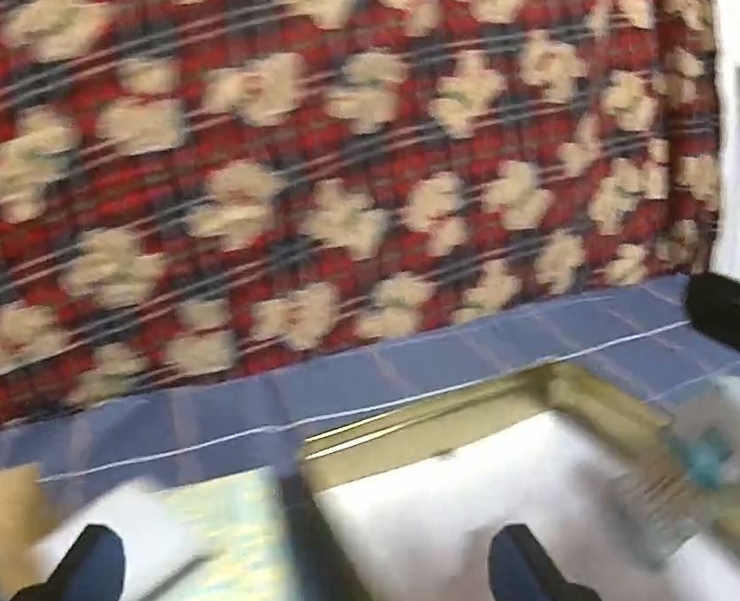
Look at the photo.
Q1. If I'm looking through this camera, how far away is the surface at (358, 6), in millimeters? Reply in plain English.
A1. The estimated depth of the surface at (358, 6) from the camera is 411 mm.

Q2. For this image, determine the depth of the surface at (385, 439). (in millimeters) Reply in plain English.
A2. From the lens, the surface at (385, 439) is about 310 mm away.

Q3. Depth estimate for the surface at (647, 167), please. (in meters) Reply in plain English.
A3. The surface at (647, 167) has a depth from the camera of 0.59 m.

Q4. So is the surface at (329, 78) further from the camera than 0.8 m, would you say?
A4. no

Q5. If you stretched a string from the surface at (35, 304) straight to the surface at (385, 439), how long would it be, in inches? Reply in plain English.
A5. The straight-line distance between the surface at (35, 304) and the surface at (385, 439) is 12 in.

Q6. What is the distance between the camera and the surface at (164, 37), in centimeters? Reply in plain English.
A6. In this image, the depth of the surface at (164, 37) is roughly 35 cm.

